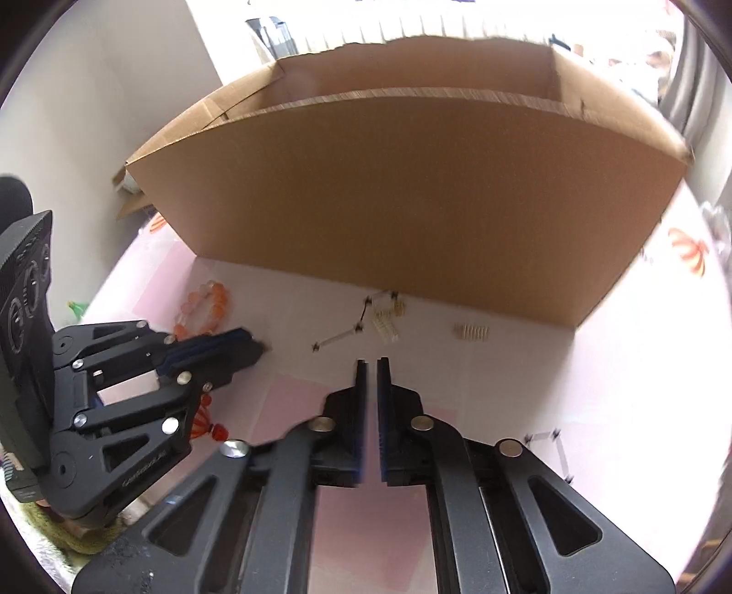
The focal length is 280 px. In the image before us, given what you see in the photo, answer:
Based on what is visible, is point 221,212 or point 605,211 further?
point 221,212

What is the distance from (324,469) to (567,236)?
11.9 cm

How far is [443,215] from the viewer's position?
0.359ft

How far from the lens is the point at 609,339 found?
131 mm

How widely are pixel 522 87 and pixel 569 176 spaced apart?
8.19 inches

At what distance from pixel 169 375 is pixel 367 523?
131 millimetres

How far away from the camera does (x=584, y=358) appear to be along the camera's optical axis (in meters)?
0.13

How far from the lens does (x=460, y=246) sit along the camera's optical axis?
0.12 metres

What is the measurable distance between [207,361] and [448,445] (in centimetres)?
13.5

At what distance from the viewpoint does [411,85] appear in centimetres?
21.8

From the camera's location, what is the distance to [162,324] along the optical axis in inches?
7.88

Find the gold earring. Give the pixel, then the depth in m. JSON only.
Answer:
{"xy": [383, 326], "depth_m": 0.165}

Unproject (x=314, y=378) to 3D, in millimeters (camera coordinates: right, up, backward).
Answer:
(-34, -43, -155)

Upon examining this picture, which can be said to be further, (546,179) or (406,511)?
(406,511)

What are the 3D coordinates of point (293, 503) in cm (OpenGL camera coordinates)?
(-1.9, -4.7, -5.2)

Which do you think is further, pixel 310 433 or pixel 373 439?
pixel 373 439

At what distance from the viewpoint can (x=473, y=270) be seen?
0.13m

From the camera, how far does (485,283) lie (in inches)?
5.41
